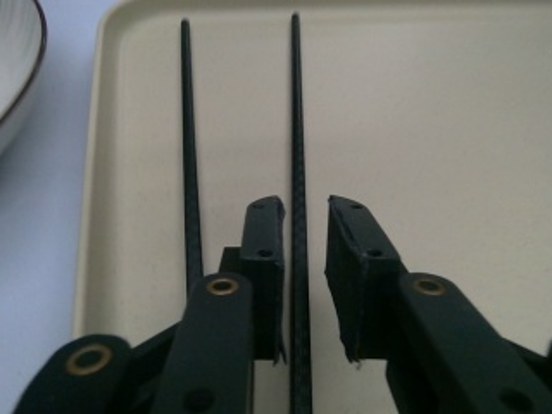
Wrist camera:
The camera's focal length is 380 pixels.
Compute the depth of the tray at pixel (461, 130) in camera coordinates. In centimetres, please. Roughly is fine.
17cm
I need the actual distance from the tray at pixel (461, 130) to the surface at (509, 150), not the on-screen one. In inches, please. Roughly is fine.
1in
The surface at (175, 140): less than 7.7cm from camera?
nope
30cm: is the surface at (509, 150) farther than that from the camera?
nope
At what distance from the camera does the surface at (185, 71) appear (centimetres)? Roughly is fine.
17cm
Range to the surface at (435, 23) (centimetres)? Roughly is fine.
22cm
